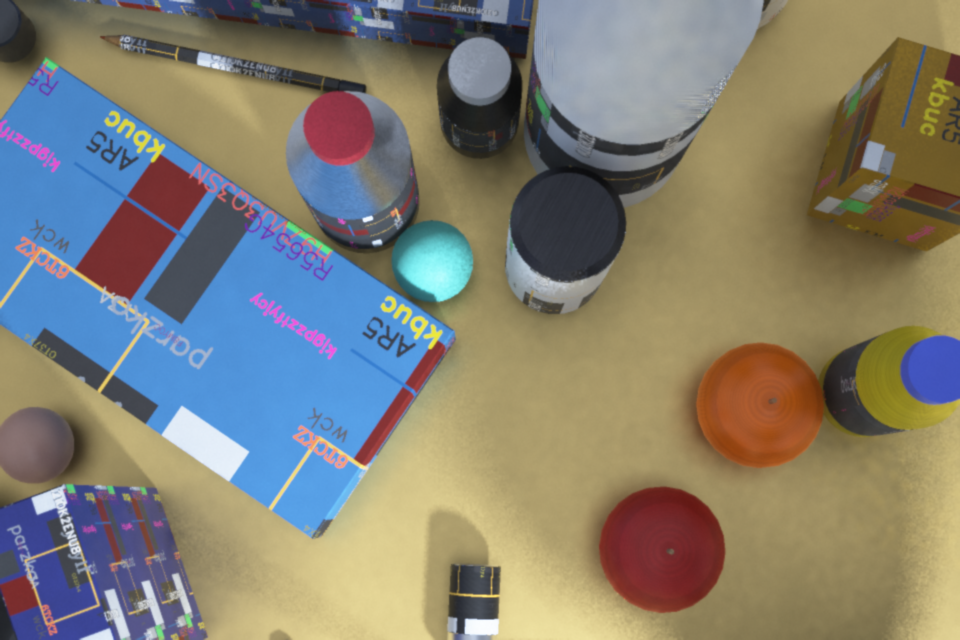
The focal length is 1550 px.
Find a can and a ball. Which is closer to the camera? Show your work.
Can: at (563, 238), depth ≈ 69.9 cm
Ball: at (35, 445), depth ≈ 78.3 cm
Compare the depths: 69.9 < 78.3
Closer: can
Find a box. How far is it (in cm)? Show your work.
Pixel: (200, 303)
Edges: (112, 401), (251, 195)
Apparent size = √((251 − 112)² + (401 − 195)²) = 249 px
Actual size ≈ 12.5 cm
Depth = focal length × actual size ÷ apparent size = 1550 × 12.5 ÷ 249 = 77.8 cm
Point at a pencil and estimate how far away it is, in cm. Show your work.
Pixel: (234, 64)
Edges: (100, 37), (365, 91)
Apparent size = √((365 − 100)² + (91 − 37)²) = 270 px
Actual size ≈ 14.8 cm
Depth = focal length × actual size ÷ apparent size = 1550 × 14.8 ÷ 270 = 85.0 cm
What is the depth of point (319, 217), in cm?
75.8
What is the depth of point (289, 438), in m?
0.775
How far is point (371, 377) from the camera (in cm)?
77.8
